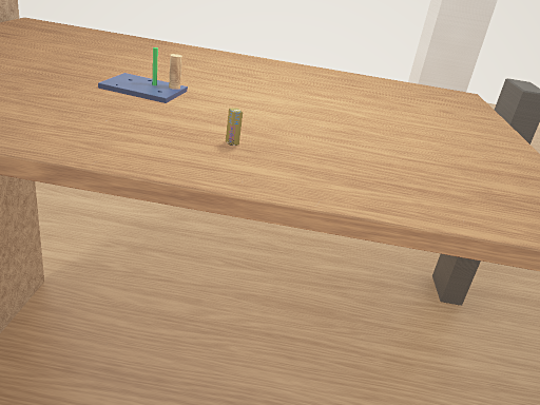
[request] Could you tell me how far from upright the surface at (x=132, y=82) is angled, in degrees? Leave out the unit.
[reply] 90
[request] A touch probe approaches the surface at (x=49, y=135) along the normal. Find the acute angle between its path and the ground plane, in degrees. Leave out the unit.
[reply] 90
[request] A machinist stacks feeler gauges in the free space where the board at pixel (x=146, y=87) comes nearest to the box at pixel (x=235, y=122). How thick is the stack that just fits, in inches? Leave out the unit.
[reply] 7.2
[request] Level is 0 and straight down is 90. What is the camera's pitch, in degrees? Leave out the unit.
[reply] 28
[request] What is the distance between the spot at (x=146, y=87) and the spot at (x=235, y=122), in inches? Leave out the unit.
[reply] 10.7
